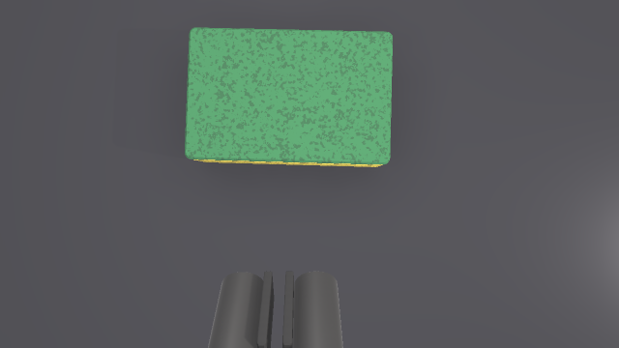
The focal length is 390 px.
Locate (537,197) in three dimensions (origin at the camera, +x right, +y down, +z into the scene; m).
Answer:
(0.130, 0.013, 0.224)

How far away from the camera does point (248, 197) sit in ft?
0.744

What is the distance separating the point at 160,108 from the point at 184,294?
108 mm

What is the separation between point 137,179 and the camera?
0.228 m

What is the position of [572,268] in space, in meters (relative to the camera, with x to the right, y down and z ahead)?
(0.148, 0.053, 0.222)

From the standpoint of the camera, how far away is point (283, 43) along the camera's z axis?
0.199 meters

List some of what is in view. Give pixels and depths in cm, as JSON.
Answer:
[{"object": "sponge", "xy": [289, 97], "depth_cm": 19.8}]

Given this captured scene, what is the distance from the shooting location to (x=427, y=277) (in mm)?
223

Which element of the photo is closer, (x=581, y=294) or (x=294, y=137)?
(x=294, y=137)

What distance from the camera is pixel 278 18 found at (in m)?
0.230

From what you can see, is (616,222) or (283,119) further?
(616,222)

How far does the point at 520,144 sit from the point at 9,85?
30.0 cm

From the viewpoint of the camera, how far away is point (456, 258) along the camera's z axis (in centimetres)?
22.3

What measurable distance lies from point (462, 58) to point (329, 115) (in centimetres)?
9.2

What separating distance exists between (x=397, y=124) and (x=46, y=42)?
8.31 inches

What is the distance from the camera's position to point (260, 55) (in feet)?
0.651

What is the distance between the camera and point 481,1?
22.8cm
